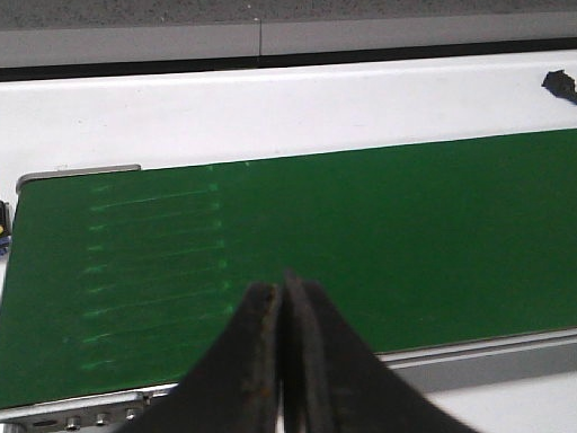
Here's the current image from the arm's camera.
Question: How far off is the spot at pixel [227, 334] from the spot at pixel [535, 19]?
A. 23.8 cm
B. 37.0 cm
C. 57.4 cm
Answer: C. 57.4 cm

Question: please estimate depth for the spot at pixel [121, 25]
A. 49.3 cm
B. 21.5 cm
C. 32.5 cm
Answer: A. 49.3 cm

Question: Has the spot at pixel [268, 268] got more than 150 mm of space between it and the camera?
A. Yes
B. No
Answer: A. Yes

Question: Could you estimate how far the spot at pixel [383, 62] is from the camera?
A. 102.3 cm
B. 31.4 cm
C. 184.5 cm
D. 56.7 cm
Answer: D. 56.7 cm

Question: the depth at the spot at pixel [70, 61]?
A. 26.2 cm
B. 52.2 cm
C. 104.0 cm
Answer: B. 52.2 cm

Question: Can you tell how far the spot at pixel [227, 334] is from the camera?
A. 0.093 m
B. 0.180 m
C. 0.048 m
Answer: A. 0.093 m

